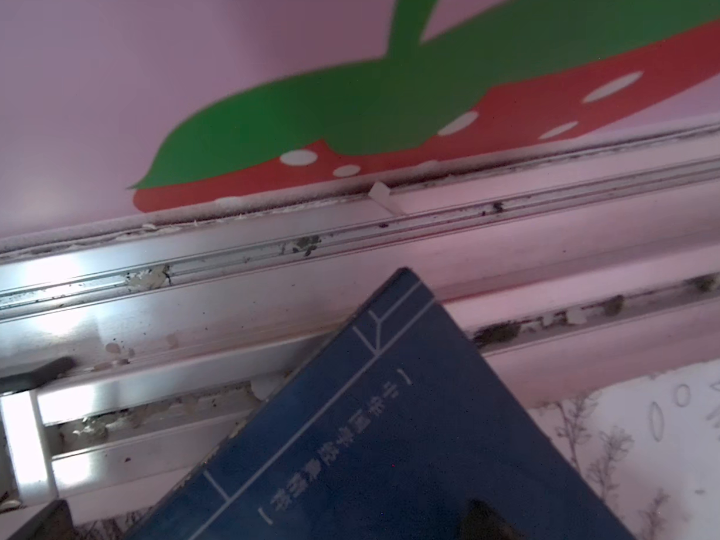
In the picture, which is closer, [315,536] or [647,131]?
[315,536]

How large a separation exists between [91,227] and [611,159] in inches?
8.27

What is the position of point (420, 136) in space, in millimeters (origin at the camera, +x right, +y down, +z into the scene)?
(16, -36, 124)

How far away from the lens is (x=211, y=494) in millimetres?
83

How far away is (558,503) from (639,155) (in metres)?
0.15

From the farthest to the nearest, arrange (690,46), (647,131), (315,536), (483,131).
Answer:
(647,131) > (483,131) > (690,46) > (315,536)

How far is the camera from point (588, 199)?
0.641 feet

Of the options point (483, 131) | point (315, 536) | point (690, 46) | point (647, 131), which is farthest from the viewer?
point (647, 131)

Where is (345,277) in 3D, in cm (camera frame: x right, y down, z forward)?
(-0.7, 0.3, 15.8)

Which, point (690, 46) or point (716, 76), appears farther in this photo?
point (716, 76)

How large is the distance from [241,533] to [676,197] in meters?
0.22

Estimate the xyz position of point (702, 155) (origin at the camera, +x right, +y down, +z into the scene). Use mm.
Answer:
(143, -45, 213)

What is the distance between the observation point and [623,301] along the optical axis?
17.1 cm

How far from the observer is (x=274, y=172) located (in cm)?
12.1

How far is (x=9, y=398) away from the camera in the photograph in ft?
0.30

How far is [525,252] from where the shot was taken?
184 mm

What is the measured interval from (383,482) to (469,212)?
116mm

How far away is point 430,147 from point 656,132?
0.11 metres

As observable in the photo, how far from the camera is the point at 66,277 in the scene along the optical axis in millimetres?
122

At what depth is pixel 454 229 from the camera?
174 mm

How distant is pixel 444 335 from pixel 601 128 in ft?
0.36

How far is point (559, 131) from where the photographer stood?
16.1cm
